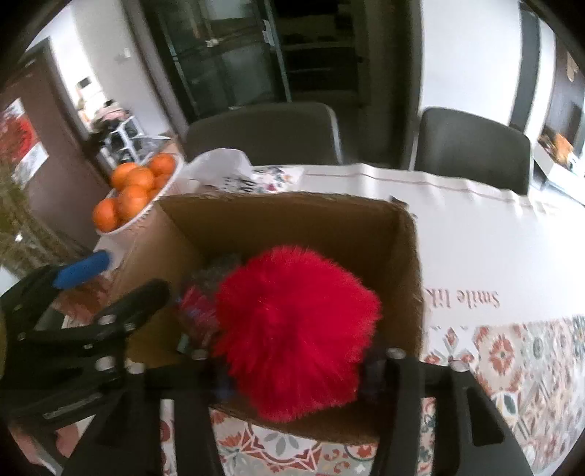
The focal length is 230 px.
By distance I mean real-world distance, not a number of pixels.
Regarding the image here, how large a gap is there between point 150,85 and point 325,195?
163.3cm

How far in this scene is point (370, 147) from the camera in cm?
140.7

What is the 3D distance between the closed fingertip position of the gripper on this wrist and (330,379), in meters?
0.06

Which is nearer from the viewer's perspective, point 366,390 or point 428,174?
point 366,390

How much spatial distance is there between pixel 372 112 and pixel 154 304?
5.003ft

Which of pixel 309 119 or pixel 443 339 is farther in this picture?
pixel 309 119

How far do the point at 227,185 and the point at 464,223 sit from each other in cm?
39.5

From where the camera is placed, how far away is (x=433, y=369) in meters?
0.07

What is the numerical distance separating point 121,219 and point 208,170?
0.21 meters

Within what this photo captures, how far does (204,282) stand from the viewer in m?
0.22

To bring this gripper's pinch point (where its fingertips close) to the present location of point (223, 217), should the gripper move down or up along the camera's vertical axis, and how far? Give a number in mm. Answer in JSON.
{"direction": "up", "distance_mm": 69}

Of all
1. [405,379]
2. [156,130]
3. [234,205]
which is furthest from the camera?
[156,130]

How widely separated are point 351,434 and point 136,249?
22.1cm

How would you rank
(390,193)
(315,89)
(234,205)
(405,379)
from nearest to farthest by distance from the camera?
(405,379) < (234,205) < (390,193) < (315,89)

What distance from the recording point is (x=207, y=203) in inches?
7.50

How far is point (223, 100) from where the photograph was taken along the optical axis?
1.17 metres

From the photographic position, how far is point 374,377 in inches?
3.11

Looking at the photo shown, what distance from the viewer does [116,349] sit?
6.7cm

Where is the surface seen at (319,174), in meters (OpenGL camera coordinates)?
(0.044, 0.146, -0.407)

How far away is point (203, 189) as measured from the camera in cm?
34.7

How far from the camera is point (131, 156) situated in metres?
1.24

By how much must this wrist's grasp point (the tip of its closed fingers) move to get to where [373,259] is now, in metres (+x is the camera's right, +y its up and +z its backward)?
(0.073, 0.029, -0.077)

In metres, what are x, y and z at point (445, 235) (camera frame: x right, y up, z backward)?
(0.232, 0.025, -0.293)

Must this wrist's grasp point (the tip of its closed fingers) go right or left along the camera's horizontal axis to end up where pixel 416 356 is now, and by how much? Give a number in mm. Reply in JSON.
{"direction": "right", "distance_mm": 59}

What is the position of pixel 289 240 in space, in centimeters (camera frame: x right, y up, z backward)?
(-0.6, 1.1, -21.1)

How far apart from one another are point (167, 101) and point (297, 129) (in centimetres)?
133.6

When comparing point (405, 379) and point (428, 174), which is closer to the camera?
point (405, 379)
